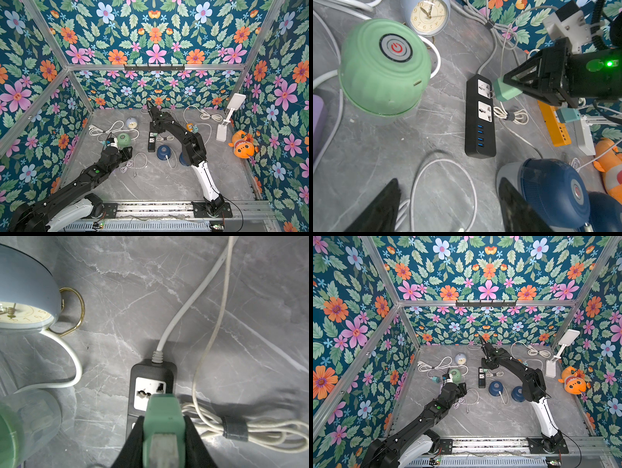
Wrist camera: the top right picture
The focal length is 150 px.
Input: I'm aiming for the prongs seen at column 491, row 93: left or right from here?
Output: right
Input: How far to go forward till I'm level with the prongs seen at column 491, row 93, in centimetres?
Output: 22.7
